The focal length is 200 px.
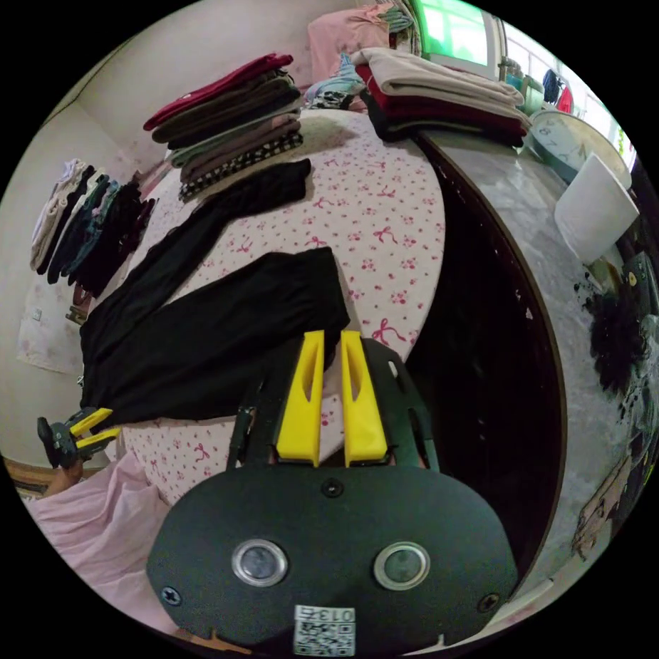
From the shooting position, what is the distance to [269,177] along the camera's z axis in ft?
1.00

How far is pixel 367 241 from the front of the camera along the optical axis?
0.27 meters

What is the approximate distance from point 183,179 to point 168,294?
37.9 cm

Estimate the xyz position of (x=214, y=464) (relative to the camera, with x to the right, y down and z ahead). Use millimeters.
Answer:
(-168, 196, 223)

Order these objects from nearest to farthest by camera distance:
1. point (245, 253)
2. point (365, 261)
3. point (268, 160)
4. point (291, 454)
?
1. point (291, 454)
2. point (365, 261)
3. point (245, 253)
4. point (268, 160)

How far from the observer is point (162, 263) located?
1.217ft

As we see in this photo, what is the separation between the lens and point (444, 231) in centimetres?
24.6

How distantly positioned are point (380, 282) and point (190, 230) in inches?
17.85

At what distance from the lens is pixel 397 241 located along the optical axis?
10.07 inches

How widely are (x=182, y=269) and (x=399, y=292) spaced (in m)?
0.40

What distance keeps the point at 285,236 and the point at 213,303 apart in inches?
6.22

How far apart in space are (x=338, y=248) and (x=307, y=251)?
0.04 meters

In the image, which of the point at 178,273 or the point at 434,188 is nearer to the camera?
the point at 434,188

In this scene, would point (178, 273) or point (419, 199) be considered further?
point (178, 273)

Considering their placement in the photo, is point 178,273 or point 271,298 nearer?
point 271,298

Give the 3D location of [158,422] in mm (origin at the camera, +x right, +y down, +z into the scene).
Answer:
(-318, 171, 264)

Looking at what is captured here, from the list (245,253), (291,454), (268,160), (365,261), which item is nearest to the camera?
(291,454)

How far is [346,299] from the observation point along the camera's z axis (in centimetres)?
24.8

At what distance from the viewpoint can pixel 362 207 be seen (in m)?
0.29

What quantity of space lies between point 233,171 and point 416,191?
1.612ft

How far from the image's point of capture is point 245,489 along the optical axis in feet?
0.14

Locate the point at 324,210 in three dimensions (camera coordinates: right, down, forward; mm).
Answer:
(-8, -198, 300)

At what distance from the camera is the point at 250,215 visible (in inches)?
13.43
